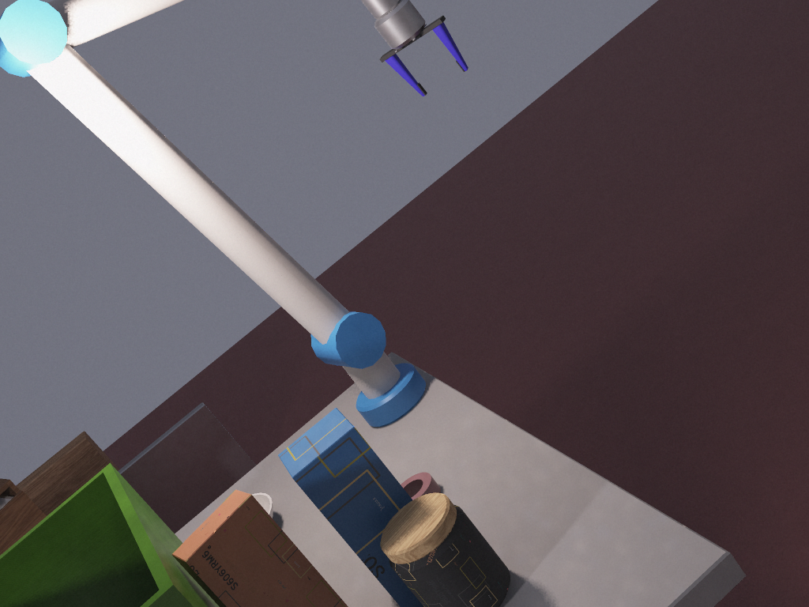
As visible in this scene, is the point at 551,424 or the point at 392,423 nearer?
the point at 392,423

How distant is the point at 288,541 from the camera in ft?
3.349

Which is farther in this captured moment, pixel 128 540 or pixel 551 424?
pixel 551 424

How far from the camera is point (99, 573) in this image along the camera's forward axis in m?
1.217

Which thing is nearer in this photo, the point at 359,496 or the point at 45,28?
the point at 359,496

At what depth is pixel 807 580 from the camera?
78.24 inches

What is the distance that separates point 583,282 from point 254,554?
9.020ft

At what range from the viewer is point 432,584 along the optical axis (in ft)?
3.065

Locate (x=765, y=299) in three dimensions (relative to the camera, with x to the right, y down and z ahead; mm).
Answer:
(950, -11, 2859)

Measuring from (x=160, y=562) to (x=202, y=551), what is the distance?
3.06 inches

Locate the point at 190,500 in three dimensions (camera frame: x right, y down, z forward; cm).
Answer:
(-74.3, 68.3, 376.9)

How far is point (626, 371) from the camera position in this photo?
2987 millimetres

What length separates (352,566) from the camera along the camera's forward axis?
117.3cm

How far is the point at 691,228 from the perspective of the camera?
347.5 centimetres

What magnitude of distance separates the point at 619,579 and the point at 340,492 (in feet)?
0.846

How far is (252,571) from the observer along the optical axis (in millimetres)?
1001

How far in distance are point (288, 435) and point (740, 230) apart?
5.991ft

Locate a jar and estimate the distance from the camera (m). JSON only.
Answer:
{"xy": [444, 556], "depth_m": 0.926}
